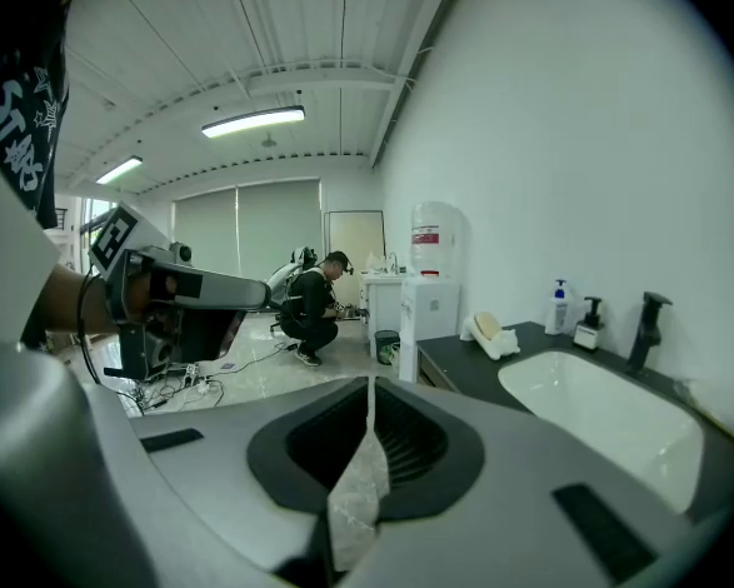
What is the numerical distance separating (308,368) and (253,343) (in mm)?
1003

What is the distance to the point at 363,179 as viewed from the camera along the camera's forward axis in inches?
123.33

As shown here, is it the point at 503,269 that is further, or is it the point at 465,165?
the point at 465,165

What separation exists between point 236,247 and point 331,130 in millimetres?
2702

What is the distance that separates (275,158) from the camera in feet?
9.234

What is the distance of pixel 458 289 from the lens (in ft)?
3.432

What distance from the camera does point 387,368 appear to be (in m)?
1.655

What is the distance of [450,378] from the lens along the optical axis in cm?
33.8

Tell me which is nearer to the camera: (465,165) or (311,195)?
(465,165)

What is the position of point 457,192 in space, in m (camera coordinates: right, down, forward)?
(0.547, -0.616, 0.982)

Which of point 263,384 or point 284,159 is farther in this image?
point 284,159

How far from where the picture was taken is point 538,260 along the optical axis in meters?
0.528

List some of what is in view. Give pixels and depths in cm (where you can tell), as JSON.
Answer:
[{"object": "walls", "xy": [533, 158]}, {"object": "white basin", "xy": [602, 413]}, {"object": "bench", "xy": [470, 362], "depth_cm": 38.3}, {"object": "white soap dish", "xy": [504, 344], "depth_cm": 37.4}, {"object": "small bin", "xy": [387, 344], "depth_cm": 174.2}, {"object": "black tap", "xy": [647, 329]}]

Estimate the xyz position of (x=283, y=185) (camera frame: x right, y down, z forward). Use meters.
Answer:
(-1.611, -2.059, 3.099)

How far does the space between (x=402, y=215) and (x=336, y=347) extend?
1696mm

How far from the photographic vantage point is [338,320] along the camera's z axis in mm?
2950

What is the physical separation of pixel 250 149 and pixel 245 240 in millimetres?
1667

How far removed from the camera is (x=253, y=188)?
3.034 meters
